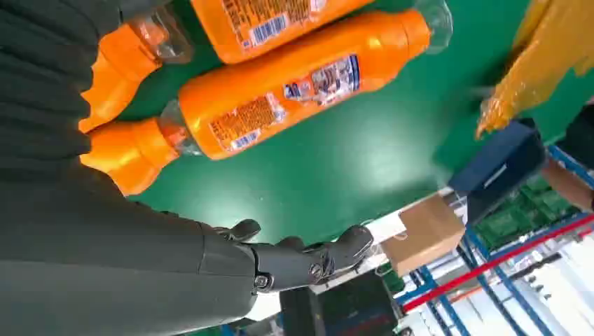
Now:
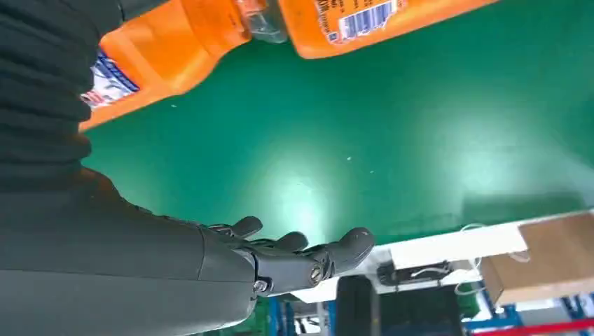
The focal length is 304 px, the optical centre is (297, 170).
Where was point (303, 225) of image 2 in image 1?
hidden
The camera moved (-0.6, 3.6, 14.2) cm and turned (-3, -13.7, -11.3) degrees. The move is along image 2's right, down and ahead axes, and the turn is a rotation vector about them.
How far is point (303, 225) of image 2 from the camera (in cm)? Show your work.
Same point in image 1: hidden, so can't triangulate
Depth by eye ≈ 52.0 cm
